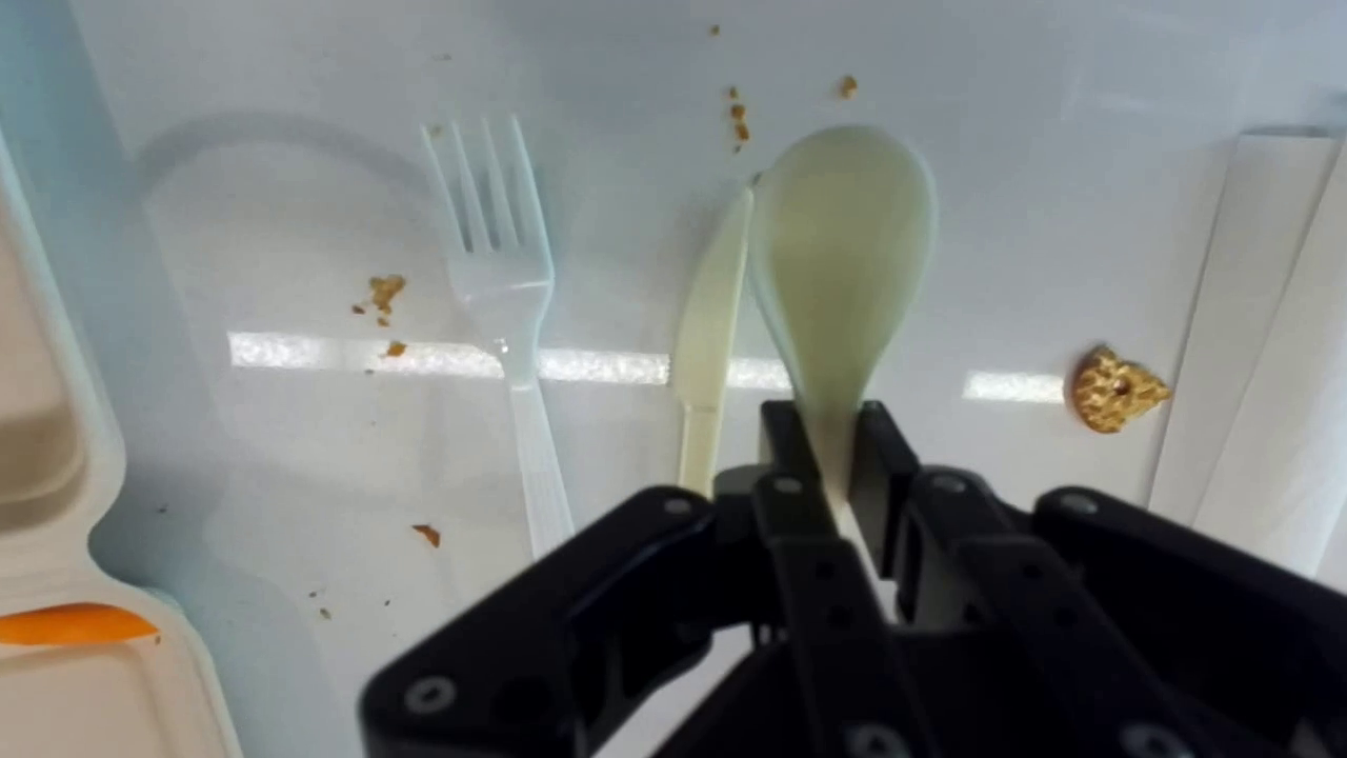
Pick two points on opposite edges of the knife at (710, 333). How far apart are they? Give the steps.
Real size ≈ 1.7 cm
Opposite edges: (678, 328), (734, 337)
Size in the image = √((734 - 678)² + (337 - 328)²) = 57 px
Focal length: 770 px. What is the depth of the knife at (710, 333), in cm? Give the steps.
Distance from the camera = focal length × real size / size in the image = 770 × 1.7 / 57 = 23.0 cm
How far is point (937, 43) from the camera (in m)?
0.210
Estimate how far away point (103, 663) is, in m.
0.219
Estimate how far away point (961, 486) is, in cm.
12.8
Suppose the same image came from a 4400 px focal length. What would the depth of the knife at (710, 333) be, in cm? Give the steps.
Distance from the camera = focal length × real size / size in the image = 4400 × 1.7 / 57 = 131.2 cm
